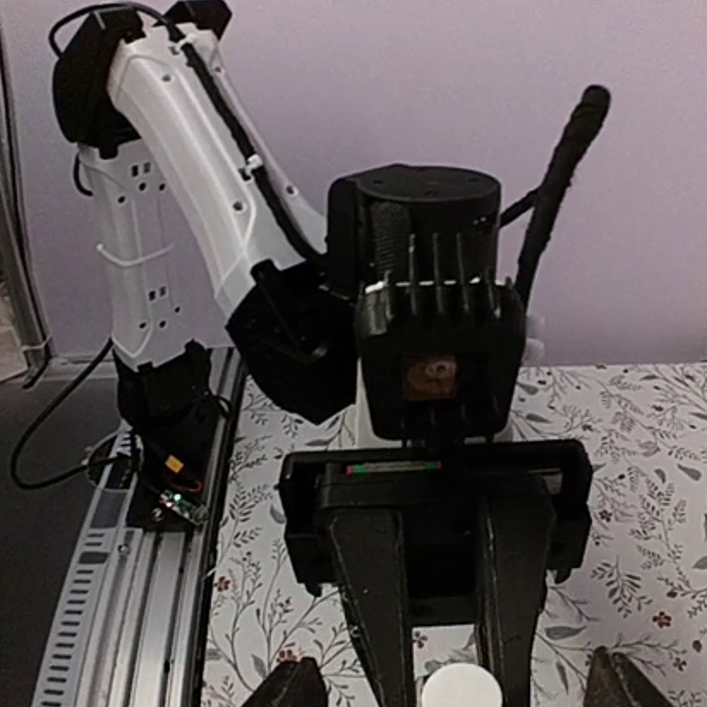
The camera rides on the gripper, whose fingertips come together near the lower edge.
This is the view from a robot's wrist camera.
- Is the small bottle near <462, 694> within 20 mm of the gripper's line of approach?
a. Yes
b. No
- a
